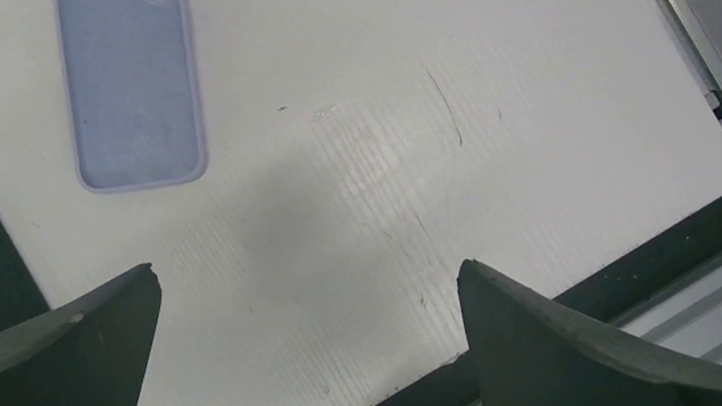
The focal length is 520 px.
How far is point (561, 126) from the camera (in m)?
0.304
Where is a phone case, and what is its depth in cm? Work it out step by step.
Position in the image: (123, 33)
Edges: (64, 66), (191, 50)
Size in the image = √((191 − 64)² + (66 − 50)²) = 128 px
True size ≈ 7.6 cm
Depth = focal length × true size ÷ size in the image = 520 × 7.6 ÷ 128 = 30.9 cm
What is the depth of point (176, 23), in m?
0.301
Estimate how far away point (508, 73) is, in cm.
30.4
